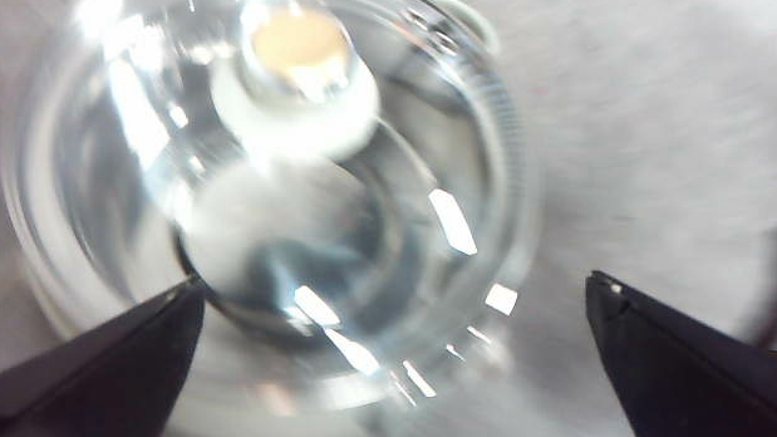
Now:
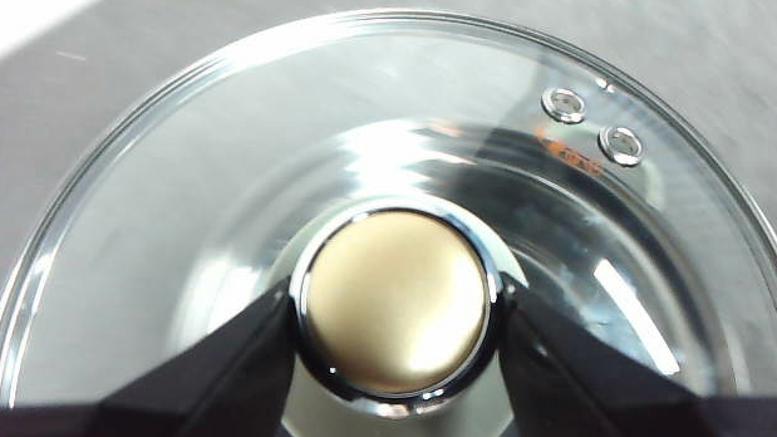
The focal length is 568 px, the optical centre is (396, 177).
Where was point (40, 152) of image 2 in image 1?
out of view
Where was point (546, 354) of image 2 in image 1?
on the gripper
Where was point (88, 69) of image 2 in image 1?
out of view
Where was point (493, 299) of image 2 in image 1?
moved
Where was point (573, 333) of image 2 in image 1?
on the gripper
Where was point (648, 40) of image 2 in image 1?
out of view
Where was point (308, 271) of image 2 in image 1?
moved
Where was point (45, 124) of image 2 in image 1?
out of view
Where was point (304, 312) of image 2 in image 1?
moved
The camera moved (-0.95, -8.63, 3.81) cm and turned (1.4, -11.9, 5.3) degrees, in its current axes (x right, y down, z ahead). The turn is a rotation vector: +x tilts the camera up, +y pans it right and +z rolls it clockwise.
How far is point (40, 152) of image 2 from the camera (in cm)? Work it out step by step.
In image 1: out of view, so can't triangulate
Depth by eye ≈ 49.3 cm
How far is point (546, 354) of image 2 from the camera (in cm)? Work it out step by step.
In image 1: it moves with the camera, so can't triangulate
Depth by eye ≈ 9.4 cm
